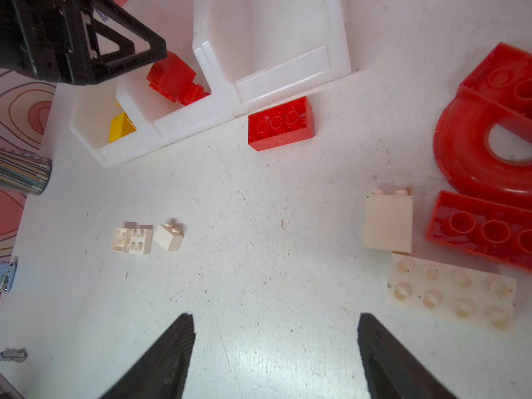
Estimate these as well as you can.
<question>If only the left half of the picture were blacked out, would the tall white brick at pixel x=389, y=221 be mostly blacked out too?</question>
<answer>no</answer>
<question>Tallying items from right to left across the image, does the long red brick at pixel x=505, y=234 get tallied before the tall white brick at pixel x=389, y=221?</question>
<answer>yes</answer>
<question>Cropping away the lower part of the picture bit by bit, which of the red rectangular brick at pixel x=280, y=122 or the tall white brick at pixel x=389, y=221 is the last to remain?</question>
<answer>the red rectangular brick</answer>
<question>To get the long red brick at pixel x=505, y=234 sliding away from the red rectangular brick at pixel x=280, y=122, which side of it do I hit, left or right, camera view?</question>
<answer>left</answer>
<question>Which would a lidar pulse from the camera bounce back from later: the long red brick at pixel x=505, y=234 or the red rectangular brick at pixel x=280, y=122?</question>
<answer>the red rectangular brick</answer>
